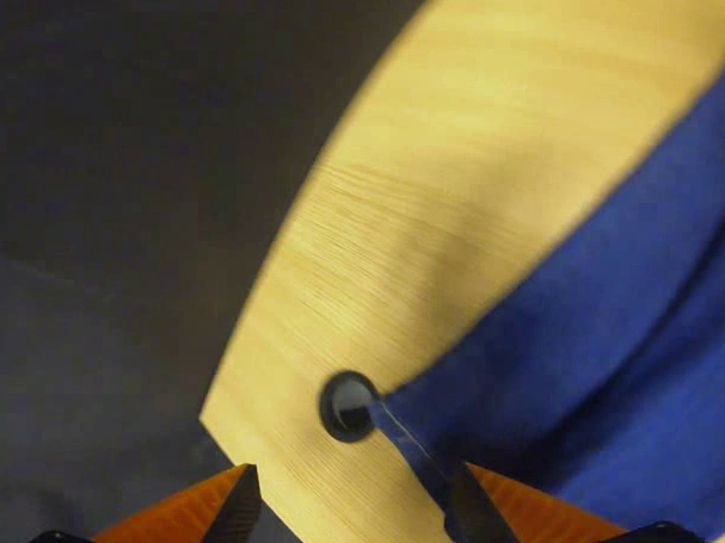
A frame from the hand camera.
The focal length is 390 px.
the spot at x=96, y=119 camera distance (mm): 185
measured depth of the spot at x=140, y=116 (mm): 210
nearer the camera, the spot at x=118, y=537 or the spot at x=392, y=111: spot at x=118, y=537
the spot at x=118, y=537 → the spot at x=99, y=337 length (mm): 245
